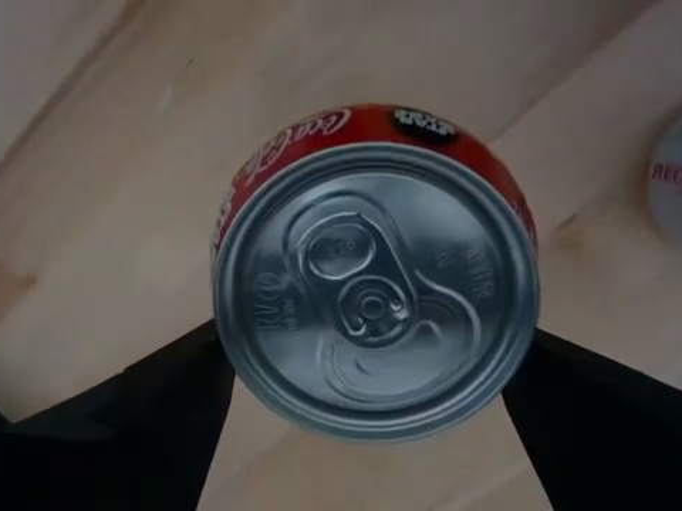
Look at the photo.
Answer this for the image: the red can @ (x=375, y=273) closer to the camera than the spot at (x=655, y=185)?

yes

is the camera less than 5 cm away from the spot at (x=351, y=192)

no

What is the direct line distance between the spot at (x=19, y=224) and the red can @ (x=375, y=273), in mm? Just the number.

192

